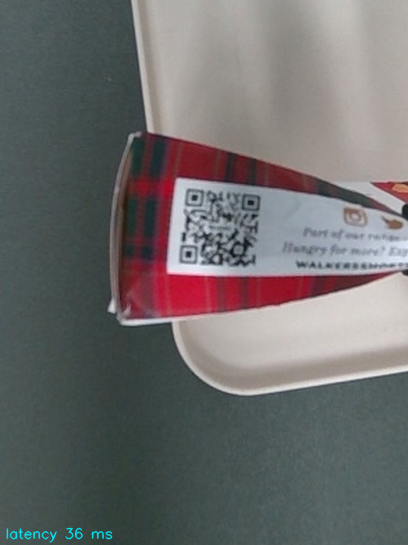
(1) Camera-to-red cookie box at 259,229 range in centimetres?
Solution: 11
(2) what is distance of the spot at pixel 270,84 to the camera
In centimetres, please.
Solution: 26
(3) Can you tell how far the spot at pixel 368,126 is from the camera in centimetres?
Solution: 25
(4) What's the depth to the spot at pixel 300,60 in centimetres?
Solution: 26
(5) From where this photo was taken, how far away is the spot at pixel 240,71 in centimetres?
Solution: 26
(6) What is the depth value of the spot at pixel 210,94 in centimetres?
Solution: 26
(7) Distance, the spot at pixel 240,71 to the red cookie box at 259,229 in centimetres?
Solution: 18
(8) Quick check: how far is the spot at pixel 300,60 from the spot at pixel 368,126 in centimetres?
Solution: 5
